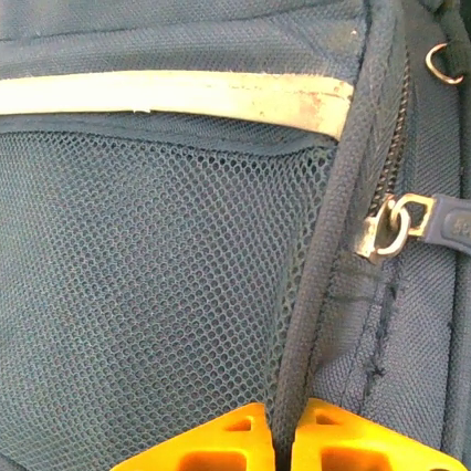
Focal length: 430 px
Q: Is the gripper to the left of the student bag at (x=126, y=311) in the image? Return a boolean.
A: False
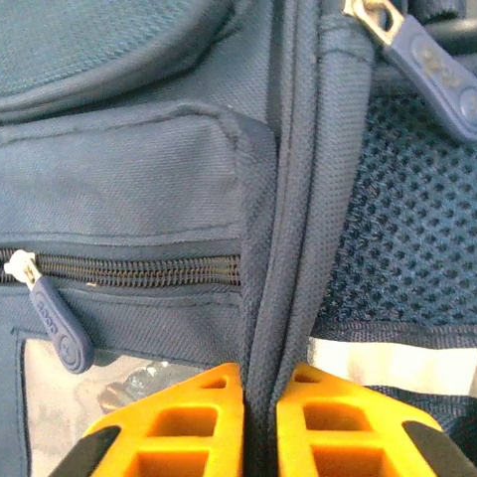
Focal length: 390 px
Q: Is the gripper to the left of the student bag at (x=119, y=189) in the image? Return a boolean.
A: False
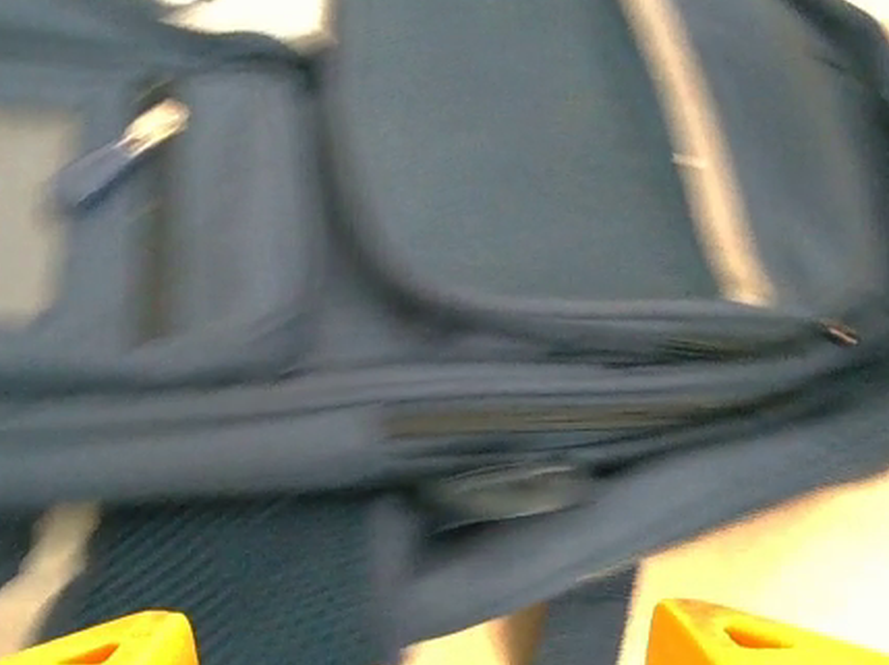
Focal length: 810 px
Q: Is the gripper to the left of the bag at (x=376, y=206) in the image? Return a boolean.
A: False
